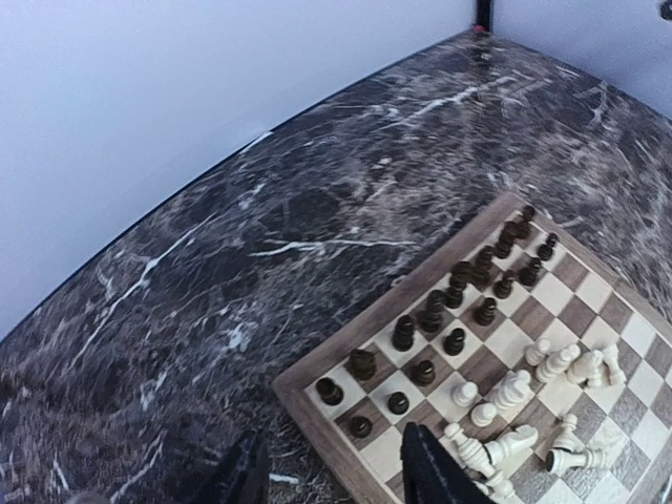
Prompt: Does pixel (74, 49) fall at a range of less than 13 centimetres from the camera?
Response: No

Prompt: For this image, determine the depth of pixel (209, 179). Answer in cm. Leave out the unit.
Response: 46.9

Prompt: Could you estimate how far pixel (611, 130) is from the camera, in cm? Leave out the unit.
Response: 38.6

Prompt: Estimate depth: pixel (287, 222). Answer in cm. Leave out the unit.
Response: 39.6

